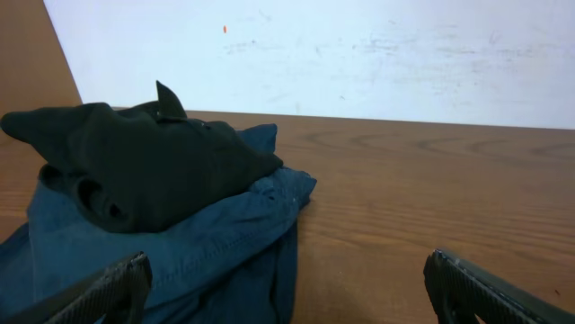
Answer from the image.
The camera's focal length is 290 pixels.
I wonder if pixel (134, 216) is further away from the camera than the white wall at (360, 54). no
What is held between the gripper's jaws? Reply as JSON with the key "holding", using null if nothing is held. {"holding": null}
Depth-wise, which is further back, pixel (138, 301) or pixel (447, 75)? Of pixel (138, 301) and pixel (447, 75), the more remote from the camera is pixel (447, 75).
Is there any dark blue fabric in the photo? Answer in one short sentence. Yes, there is dark blue fabric on the left side.
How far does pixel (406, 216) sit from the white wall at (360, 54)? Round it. Measured point to point, the white wall at (360, 54) and pixel (406, 216) are 32 cm apart.
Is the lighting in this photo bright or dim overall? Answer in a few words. Somewhat dim overall
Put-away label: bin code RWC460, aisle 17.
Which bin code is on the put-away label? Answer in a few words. RWC460
